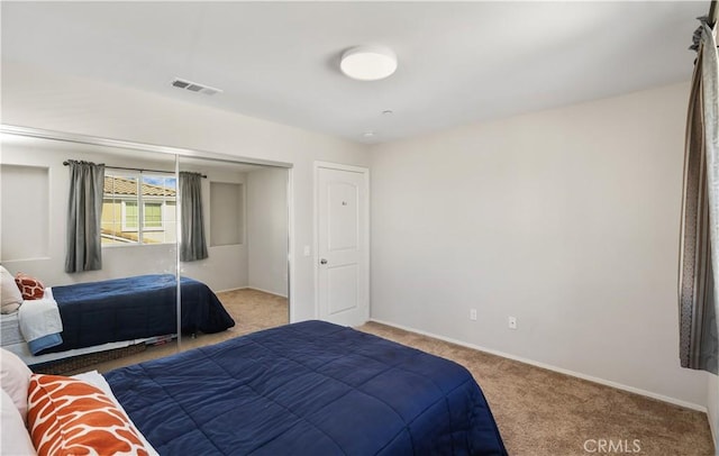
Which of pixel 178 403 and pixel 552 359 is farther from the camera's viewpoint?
pixel 552 359

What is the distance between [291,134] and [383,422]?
10.1 feet

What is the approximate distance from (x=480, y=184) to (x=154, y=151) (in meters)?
3.06

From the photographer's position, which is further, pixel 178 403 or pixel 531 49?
pixel 531 49

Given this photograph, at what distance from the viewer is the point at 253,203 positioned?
134 inches

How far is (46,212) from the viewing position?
7.70 feet

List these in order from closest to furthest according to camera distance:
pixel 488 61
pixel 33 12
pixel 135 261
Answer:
pixel 33 12 < pixel 488 61 < pixel 135 261

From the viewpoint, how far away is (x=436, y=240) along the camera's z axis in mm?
3979

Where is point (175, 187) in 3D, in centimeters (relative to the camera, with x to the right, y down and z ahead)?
(-157, -35, 294)

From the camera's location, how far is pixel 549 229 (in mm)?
3168

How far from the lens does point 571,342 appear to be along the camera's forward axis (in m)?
3.06

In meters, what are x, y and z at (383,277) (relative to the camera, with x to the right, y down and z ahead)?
(0.32, 0.66, 4.55)

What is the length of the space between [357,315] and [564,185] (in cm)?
280

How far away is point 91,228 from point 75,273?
0.34 meters

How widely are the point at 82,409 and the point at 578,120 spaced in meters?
3.69

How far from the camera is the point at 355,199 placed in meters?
4.45

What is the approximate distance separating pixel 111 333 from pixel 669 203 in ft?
14.3

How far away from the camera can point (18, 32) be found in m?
1.85

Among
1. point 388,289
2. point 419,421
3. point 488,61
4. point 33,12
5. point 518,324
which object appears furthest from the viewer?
point 388,289

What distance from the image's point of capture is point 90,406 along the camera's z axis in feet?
3.64

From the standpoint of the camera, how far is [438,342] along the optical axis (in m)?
3.89

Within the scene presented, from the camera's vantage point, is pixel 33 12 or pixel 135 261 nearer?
pixel 33 12

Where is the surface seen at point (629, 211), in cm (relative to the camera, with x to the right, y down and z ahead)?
(217, -13, 276)
